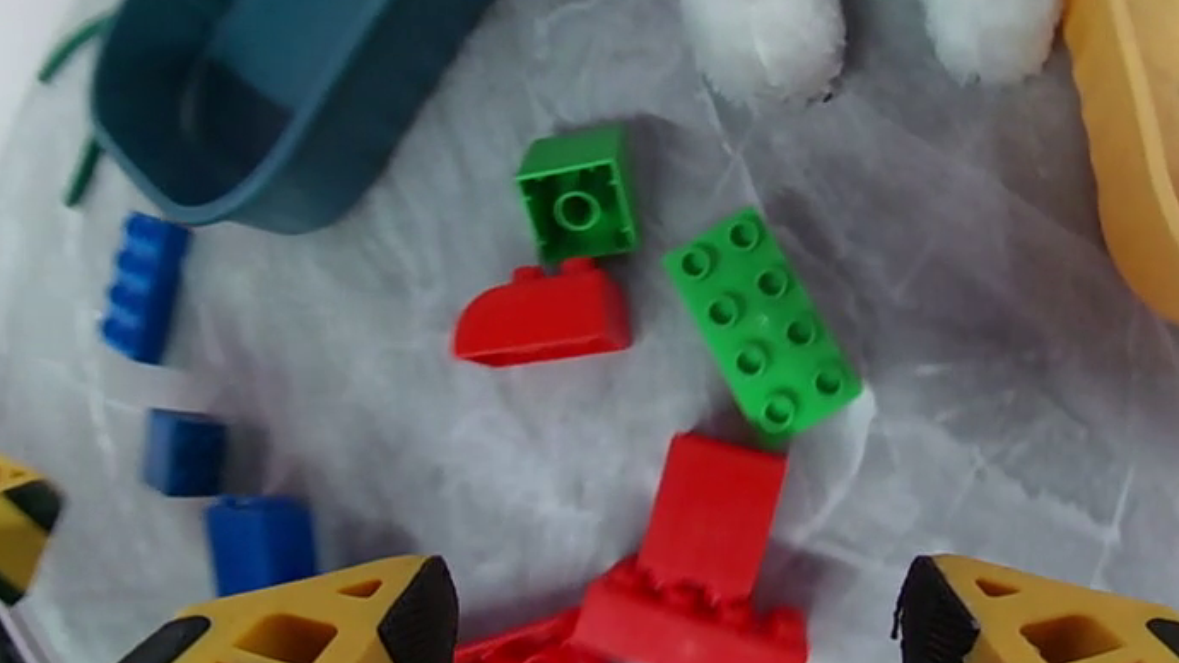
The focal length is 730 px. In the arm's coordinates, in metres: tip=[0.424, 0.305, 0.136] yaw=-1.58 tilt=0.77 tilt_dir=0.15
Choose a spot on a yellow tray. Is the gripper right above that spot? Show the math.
Yellow tray: at (1149, 262)
Going straight down, the gripper lands at: (733, 523)
Offset right in the image ≈ 0.124 m
Offset up in the image ≈ 0.063 m
Image right, in the arm's axes = (cos(yaw), sin(yaw)) = (cos(-1.58), sin(-1.58)) = (-0.009, -1.000)
Image up, in the arm's axes = (-sin(yaw), cos(yaw)) = (1.000, -0.009)
Move = offset right * image right + offset up * image up = 0.124 * (-0.009, -1.000) + 0.063 * (1.000, -0.009) = (0.062, -0.125) m
Target = tip + move = (0.424, 0.305) + (0.062, -0.125) = (0.486, 0.180) m
Distance to move = sqrt(0.062^2 + (-0.125)^2) = 0.140 m
Lined up (within 0.02 m)? 0.140 >= 0.02, so no
